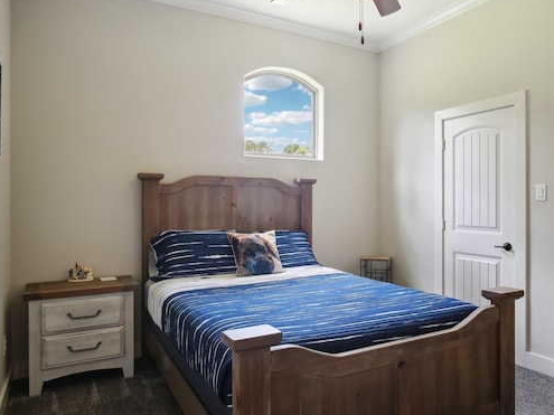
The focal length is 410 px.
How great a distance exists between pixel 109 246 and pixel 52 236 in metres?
0.38

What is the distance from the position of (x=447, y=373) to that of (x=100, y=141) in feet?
9.17

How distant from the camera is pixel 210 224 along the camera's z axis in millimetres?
3534

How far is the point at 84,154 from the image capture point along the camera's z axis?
3152mm

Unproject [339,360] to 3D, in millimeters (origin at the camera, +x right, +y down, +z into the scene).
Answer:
(245, 593, 1609)

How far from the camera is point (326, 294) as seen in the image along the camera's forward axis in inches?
97.3

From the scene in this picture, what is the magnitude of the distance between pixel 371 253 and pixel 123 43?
10.0ft

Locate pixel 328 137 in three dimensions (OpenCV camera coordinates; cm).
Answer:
(52, -71, 414)

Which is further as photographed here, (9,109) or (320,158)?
(320,158)

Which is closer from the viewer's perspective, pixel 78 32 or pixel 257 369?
pixel 257 369

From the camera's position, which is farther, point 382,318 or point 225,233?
point 225,233

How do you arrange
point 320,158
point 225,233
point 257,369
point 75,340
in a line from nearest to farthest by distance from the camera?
point 257,369
point 75,340
point 225,233
point 320,158

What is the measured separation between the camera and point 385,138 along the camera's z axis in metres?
4.35

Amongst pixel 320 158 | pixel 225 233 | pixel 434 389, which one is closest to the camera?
pixel 434 389

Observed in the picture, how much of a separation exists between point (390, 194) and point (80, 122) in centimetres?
294

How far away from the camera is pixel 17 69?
117 inches

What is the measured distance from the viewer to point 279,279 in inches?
117

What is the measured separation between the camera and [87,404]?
255cm

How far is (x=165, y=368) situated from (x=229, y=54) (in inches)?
101

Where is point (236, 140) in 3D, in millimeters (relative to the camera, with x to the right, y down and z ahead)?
(-353, -597, 3679)

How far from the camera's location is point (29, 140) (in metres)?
3.00

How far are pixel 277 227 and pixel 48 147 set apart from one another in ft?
6.28

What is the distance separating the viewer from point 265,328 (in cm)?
149
